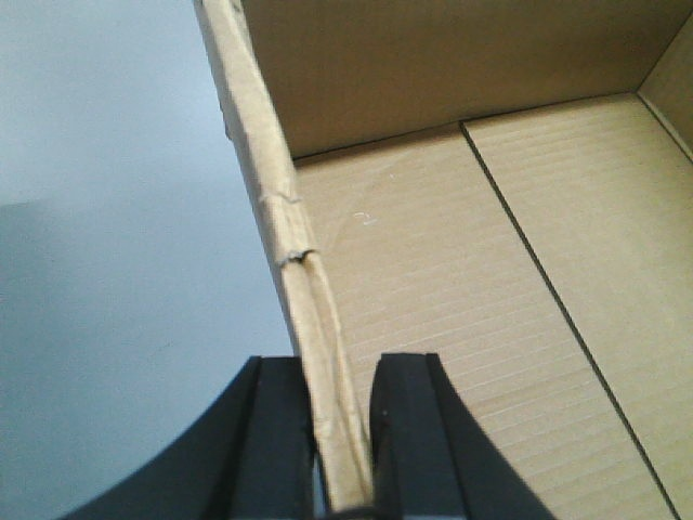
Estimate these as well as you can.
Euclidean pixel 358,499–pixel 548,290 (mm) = 261
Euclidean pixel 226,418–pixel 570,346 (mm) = 261
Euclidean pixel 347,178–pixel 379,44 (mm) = 86
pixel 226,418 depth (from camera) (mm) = 84
